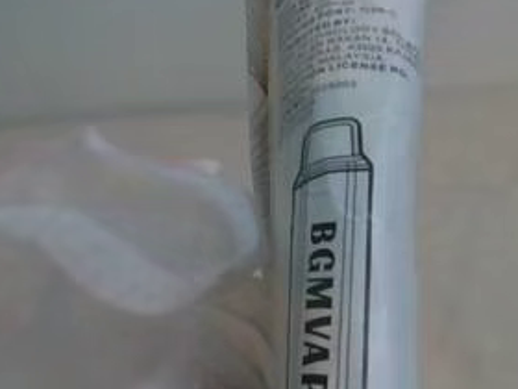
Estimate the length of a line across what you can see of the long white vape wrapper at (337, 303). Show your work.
Actual span ≈ 1.2 cm
Endpoints: (282, 302), (413, 305)
Span in the image = √((413 - 282)² + (305 - 302)²) = 131 px
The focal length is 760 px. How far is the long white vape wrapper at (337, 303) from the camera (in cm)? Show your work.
Depth = focal length × actual span / span in the image = 760 × 1.2 / 131 = 7.0 cm
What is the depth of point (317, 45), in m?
0.087
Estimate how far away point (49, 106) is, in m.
0.963
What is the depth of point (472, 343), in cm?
69.0
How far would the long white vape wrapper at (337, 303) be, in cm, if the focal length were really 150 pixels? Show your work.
Depth = focal length × actual span / span in the image = 150 × 1.2 / 131 = 1.4 cm
